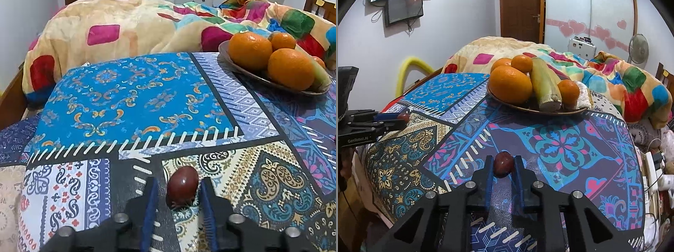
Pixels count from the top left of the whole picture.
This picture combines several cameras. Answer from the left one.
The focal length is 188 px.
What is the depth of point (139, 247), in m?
0.063
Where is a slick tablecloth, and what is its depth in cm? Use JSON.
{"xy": [130, 98], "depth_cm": 19.9}
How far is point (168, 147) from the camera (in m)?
0.152
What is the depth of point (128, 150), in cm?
14.8
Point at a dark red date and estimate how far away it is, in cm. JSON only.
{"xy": [182, 185], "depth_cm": 11.1}
